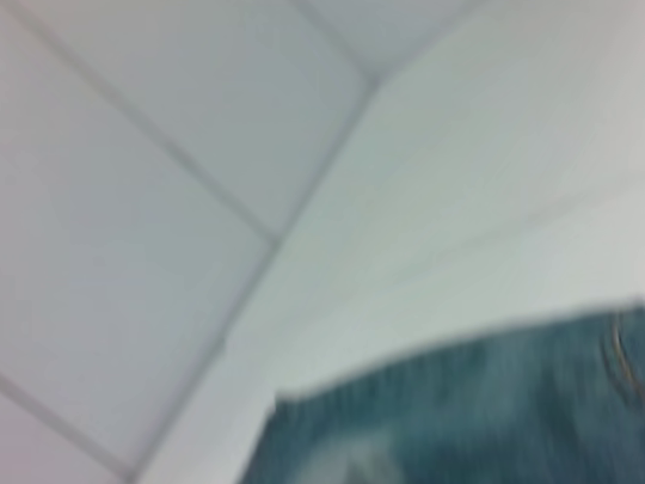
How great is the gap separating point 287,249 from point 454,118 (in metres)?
0.332

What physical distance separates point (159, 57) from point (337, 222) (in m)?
0.363

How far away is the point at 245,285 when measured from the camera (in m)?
1.052

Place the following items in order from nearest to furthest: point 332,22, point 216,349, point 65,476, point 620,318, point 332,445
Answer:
point 620,318
point 332,445
point 65,476
point 216,349
point 332,22

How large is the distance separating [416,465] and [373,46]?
940 mm

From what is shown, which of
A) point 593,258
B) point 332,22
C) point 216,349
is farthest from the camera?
point 332,22

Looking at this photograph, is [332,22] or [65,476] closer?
[65,476]

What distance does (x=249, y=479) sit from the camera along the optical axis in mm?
629

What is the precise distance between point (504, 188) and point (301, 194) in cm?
54.8

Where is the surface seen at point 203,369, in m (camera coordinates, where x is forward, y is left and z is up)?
(0.985, 0.163, -0.175)

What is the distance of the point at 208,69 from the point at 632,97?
685 millimetres

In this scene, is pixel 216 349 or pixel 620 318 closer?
pixel 620 318

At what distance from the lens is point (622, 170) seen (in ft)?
1.661

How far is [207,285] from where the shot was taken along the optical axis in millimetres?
1017

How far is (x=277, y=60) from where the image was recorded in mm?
1171

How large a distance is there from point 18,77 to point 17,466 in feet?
1.583

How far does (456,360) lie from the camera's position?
0.490m

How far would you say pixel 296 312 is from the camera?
2.765ft

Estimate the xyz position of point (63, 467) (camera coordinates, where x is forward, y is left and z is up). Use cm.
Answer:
(86.3, 30.9, -27.0)

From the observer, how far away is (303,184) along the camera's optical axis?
1151 millimetres

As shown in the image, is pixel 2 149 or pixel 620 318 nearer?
pixel 620 318

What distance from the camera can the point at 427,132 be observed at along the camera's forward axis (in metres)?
0.918

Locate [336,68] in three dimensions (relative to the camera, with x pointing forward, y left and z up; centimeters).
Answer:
(123.9, -2.3, 29.6)
